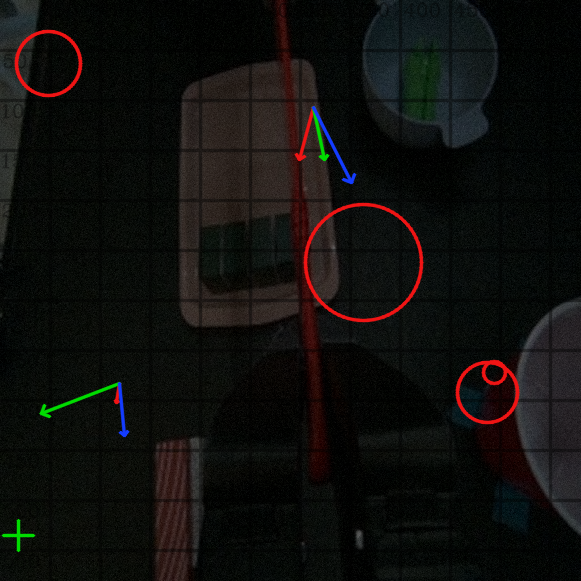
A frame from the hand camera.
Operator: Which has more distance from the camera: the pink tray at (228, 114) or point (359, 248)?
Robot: The pink tray at (228, 114)
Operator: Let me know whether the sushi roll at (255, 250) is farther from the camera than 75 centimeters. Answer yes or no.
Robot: No
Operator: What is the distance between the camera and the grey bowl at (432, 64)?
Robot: Around 35.7 centimeters
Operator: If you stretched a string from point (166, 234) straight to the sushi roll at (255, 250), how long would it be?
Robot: Around 11.2 centimeters
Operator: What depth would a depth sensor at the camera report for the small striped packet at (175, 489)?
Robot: Around 29.2 centimeters
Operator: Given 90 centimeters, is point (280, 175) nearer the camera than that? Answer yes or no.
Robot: Yes
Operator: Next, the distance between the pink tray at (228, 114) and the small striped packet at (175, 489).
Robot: Around 29.0 centimeters
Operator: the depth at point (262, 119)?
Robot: Around 38.7 centimeters
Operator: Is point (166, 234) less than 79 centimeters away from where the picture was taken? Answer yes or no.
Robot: Yes
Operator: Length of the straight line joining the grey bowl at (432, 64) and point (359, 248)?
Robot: Around 16.3 centimeters
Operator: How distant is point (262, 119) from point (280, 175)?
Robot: Around 6.0 centimeters
